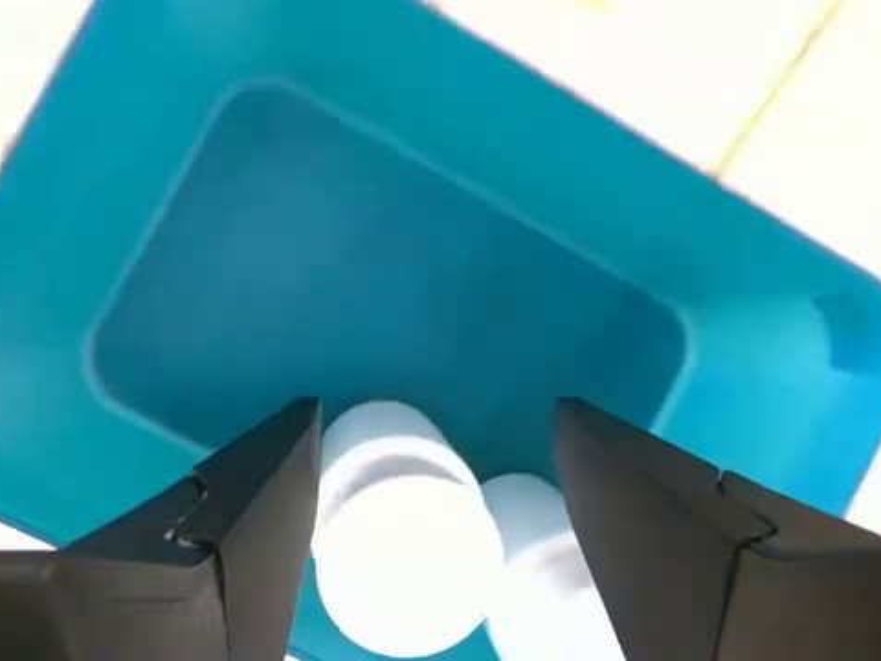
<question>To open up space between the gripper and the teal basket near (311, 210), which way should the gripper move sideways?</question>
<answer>right</answer>
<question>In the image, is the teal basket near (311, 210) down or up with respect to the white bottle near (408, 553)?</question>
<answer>up</answer>
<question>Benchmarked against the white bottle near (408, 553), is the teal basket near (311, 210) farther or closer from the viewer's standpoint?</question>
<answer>farther</answer>
